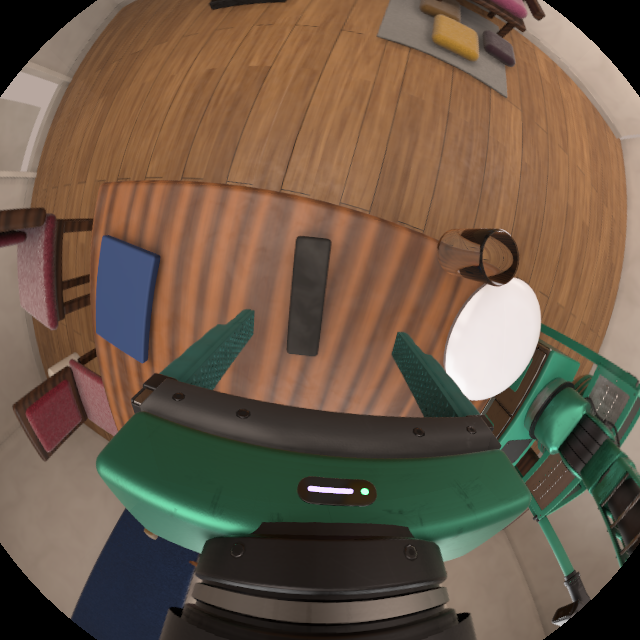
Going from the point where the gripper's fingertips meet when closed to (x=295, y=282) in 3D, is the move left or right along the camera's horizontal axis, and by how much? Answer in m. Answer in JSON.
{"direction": "left", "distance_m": 0.039}

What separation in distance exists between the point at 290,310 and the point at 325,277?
7.0 centimetres

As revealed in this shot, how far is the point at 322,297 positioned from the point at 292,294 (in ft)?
0.141

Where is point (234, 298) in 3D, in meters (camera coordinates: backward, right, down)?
(-0.349, -0.133, -0.033)

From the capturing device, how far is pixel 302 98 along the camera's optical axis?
31.16 inches

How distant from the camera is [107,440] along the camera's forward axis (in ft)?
5.351

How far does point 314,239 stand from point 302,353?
0.171m

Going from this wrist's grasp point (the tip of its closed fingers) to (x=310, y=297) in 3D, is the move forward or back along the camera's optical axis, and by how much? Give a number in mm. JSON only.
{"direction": "forward", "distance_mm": 125}

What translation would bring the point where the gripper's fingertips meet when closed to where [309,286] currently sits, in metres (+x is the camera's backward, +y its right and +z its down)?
(-0.120, -0.019, -0.059)

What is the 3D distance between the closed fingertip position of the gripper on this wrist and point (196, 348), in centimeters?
11.5

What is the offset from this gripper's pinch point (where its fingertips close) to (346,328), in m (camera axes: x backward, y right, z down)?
(-0.153, 0.036, 0.001)

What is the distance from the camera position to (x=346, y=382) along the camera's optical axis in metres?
0.392

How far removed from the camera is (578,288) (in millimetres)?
1032

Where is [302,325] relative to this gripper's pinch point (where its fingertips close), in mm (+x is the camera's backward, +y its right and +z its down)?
(-138, -30, -4)

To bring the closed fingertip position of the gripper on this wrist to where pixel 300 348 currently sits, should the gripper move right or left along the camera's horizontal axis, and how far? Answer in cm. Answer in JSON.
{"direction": "left", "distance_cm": 3.4}

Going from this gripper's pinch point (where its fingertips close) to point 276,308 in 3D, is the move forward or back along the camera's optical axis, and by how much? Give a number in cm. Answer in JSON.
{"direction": "forward", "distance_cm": 14.5}

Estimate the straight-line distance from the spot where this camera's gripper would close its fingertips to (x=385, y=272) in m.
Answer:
0.176

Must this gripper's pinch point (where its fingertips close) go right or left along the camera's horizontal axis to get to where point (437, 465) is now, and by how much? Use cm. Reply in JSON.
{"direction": "right", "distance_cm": 3.0}

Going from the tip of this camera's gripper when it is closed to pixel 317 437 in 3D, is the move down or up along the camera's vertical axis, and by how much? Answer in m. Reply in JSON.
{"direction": "down", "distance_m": 0.023}

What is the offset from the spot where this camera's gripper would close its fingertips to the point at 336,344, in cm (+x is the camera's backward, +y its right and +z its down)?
(-16.2, 2.1, 2.7)
